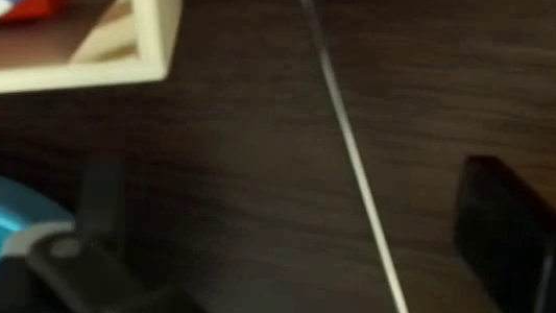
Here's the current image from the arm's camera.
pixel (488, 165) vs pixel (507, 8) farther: Pixel (507, 8)
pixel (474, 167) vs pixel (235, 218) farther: Pixel (235, 218)
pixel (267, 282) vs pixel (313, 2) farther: Pixel (267, 282)
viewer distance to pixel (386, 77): 21.2 centimeters
